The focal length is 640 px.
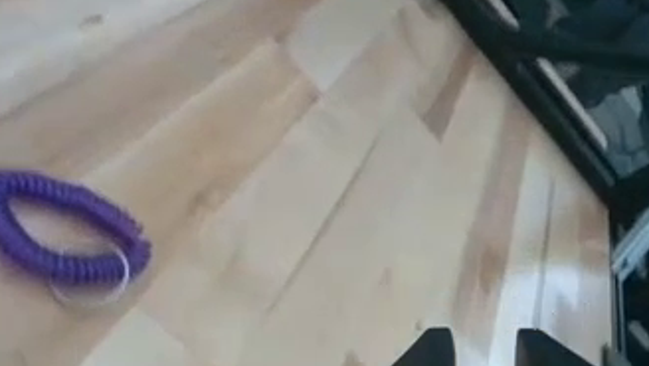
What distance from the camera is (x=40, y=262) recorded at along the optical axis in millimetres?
229

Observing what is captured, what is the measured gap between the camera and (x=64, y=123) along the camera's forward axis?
0.903ft

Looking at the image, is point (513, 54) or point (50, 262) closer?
point (50, 262)

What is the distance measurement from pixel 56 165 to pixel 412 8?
409mm

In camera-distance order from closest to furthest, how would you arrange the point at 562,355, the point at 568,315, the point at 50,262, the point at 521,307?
the point at 562,355, the point at 50,262, the point at 521,307, the point at 568,315

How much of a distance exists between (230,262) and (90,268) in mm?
67

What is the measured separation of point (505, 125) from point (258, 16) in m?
0.292

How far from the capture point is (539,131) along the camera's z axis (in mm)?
672

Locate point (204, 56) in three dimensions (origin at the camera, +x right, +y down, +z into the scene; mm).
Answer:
(-60, -65, 356)

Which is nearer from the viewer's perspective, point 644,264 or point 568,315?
point 568,315

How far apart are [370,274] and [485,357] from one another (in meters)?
0.099

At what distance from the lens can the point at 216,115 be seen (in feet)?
1.108

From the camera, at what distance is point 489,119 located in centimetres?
59.1

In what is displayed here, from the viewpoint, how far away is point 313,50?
1.429 ft

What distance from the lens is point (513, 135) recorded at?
0.612 meters

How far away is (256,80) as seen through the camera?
0.375 metres

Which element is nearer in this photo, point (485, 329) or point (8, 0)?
point (8, 0)

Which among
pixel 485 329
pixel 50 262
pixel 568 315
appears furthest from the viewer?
pixel 568 315

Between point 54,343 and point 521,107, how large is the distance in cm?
55.2

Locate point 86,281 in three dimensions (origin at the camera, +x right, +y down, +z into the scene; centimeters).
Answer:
(-8.2, 3.5, 23.7)

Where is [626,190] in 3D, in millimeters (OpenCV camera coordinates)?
(342, 7, 686)

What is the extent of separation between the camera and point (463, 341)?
0.374 m

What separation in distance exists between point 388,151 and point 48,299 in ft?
0.828
